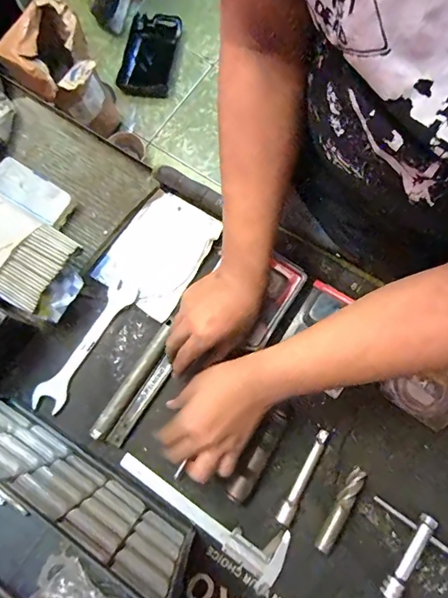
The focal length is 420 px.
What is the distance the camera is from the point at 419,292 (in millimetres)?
353

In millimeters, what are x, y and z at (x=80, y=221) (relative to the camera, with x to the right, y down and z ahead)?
(-212, -115, 626)

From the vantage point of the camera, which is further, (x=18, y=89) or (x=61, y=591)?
(x=18, y=89)

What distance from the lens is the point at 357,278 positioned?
0.557 m

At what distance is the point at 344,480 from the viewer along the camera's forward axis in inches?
20.95

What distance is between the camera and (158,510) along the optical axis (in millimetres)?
517

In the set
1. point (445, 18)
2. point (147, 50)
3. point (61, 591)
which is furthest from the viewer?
point (147, 50)

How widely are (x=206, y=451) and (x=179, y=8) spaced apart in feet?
5.437

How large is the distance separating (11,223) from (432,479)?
62.6 cm

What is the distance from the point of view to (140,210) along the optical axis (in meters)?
0.615

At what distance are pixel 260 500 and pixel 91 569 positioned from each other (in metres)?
0.243

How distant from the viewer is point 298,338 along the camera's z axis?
1.374 ft

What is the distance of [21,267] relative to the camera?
521 millimetres

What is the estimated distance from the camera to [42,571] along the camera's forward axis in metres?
0.337

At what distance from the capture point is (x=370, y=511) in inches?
20.77

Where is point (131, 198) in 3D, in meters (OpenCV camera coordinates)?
(-0.139, -0.151, 0.632)

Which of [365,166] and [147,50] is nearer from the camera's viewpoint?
[365,166]

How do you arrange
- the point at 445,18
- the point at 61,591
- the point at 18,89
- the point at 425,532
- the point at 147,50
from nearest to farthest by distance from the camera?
the point at 445,18, the point at 61,591, the point at 425,532, the point at 18,89, the point at 147,50

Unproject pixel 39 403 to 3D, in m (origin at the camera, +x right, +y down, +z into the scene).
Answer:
(-0.240, 0.136, 0.561)

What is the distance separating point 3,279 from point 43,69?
0.812 metres

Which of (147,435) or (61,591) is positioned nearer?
(61,591)

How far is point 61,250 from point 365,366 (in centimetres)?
38.7

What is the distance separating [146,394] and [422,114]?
446mm
